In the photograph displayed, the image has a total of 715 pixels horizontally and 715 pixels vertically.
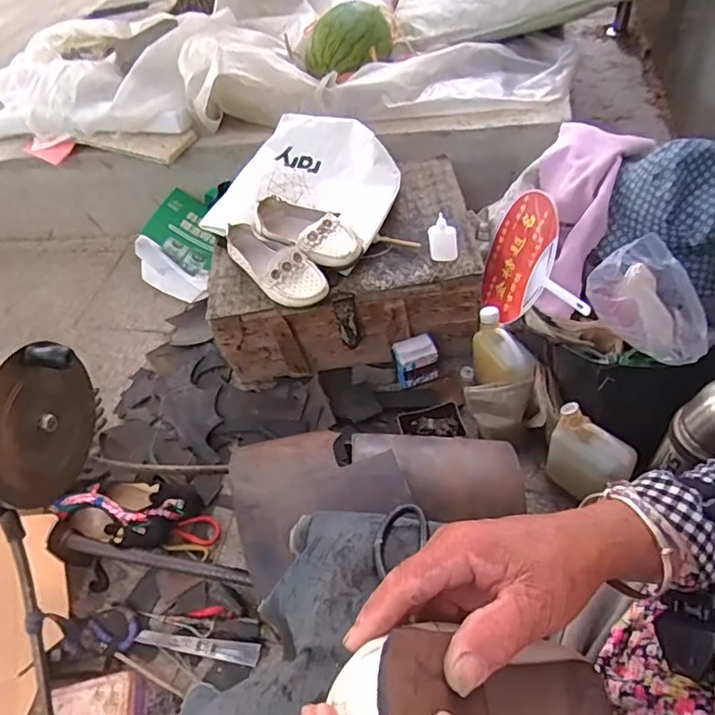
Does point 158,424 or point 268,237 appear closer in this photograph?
point 268,237

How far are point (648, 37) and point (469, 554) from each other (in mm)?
1236

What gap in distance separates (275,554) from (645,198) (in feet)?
2.225

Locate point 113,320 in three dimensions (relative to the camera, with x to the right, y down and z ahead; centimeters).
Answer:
(-56.4, -8.6, 126.2)

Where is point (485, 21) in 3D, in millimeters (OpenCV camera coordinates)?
(218, -571, 927)

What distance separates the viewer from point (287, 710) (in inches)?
15.28

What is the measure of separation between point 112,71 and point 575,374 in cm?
115.5

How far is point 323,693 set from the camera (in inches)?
15.82

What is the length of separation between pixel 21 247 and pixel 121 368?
0.651m

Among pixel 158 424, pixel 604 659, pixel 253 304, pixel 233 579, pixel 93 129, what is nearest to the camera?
pixel 604 659

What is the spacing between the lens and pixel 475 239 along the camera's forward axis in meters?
0.923

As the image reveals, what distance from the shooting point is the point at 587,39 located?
43.64 inches

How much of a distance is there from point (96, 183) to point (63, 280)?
0.256 metres

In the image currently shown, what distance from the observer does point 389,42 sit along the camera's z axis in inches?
42.22

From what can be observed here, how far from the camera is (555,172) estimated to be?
792 millimetres

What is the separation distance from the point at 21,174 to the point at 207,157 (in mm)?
505

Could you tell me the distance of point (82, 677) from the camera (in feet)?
2.619

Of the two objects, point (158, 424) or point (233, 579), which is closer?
point (233, 579)

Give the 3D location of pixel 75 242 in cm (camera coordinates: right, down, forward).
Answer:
(-78.4, -31.9, 151.5)

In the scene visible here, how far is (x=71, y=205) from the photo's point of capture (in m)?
1.411

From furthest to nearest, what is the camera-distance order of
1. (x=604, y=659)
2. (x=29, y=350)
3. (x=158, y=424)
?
(x=158, y=424), (x=29, y=350), (x=604, y=659)

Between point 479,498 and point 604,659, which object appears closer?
point 604,659

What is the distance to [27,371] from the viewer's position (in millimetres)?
538
